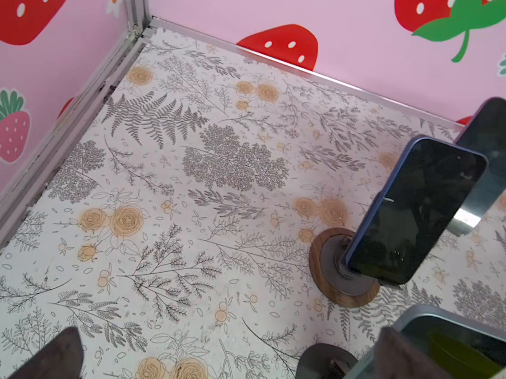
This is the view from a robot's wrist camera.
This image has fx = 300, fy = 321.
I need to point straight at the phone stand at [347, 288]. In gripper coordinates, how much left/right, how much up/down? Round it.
right 15 cm, down 19 cm
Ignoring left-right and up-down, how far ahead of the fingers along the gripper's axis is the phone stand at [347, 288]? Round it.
20 cm
